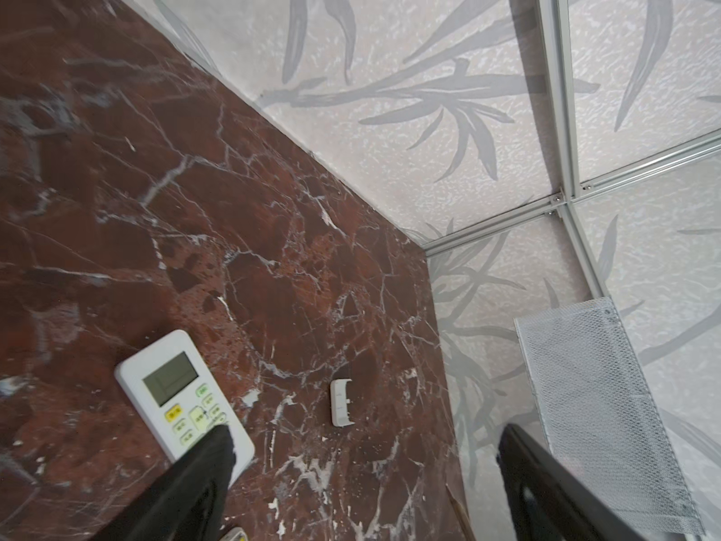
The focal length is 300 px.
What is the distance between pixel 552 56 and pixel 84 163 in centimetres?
55.8

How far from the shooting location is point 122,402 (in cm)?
23.4

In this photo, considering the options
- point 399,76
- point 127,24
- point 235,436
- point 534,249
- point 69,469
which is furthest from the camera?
point 534,249

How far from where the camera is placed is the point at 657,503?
0.50 m

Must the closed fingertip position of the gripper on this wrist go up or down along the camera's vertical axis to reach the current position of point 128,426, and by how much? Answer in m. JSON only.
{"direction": "down", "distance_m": 0.059}

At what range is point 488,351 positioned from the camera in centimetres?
76.6

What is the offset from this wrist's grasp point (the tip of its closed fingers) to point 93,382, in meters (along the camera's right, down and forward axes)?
(-0.194, 0.025, 0.129)

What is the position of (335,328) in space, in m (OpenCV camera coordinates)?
(-0.037, 0.082, 0.459)

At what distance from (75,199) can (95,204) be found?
1.3cm

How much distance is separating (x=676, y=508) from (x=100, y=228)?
85.8cm

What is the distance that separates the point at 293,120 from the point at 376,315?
350 mm

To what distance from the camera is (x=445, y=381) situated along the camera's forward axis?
29.34 inches

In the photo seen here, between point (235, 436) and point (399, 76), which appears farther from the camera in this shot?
point (399, 76)

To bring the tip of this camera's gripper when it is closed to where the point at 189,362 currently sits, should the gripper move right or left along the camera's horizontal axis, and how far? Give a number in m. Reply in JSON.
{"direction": "left", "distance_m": 0.148}

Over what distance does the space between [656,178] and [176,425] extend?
0.95 meters

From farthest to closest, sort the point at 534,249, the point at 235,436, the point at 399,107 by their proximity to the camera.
1. the point at 534,249
2. the point at 399,107
3. the point at 235,436

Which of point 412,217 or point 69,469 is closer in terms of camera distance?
point 69,469

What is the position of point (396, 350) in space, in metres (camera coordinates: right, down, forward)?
(0.071, 0.145, 0.593)

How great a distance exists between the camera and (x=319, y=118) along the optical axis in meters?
0.52

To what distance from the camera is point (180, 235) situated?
1.002 ft

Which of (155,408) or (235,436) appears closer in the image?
(155,408)

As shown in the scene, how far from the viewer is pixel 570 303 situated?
694mm

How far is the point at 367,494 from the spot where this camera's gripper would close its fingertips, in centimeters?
40.1

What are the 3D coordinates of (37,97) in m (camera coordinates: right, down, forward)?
(-0.253, -0.127, 0.243)

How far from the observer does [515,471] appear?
83mm

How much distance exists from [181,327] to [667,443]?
0.69 metres

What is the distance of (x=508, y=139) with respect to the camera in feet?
1.94
